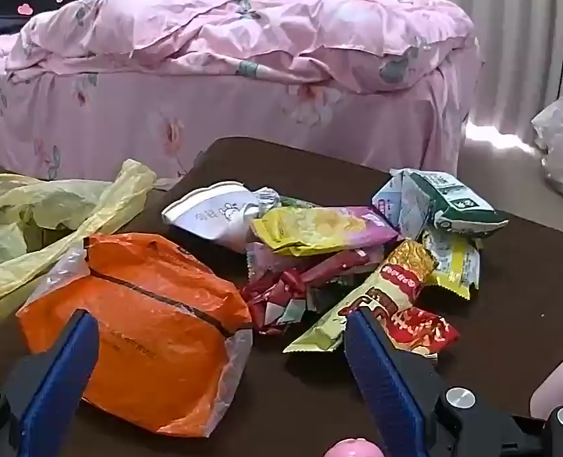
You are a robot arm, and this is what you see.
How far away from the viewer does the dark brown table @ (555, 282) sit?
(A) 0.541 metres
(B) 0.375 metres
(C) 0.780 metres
B
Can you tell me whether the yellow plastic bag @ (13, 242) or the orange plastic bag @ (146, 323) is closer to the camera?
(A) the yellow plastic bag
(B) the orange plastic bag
B
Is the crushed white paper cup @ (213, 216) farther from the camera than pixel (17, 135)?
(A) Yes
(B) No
B
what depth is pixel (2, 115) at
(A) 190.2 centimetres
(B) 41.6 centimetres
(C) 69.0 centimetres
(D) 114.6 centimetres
D
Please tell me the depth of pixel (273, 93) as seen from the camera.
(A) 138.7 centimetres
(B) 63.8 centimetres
B
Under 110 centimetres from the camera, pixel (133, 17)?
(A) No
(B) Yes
B
